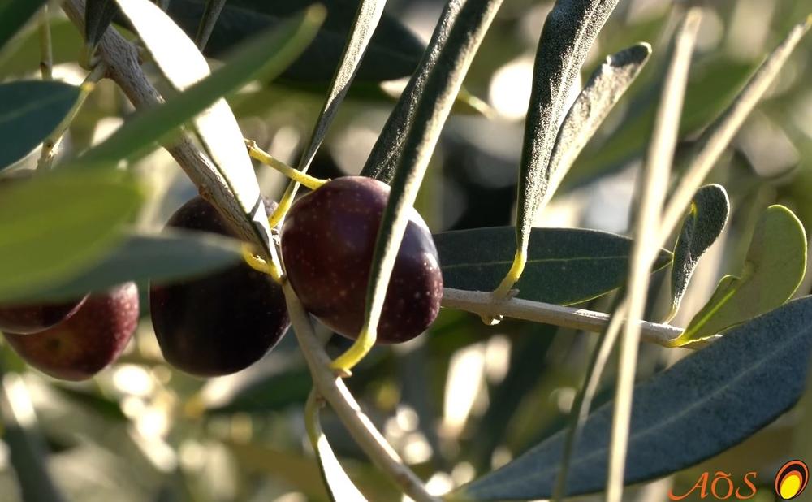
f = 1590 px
depth of the narrow green leaf located at (208,89): 14.2 cm
the dark purple olive located at (216,309) camera depth: 19.9 cm
the olive stem located at (554,314) depth (from camera): 19.3 cm
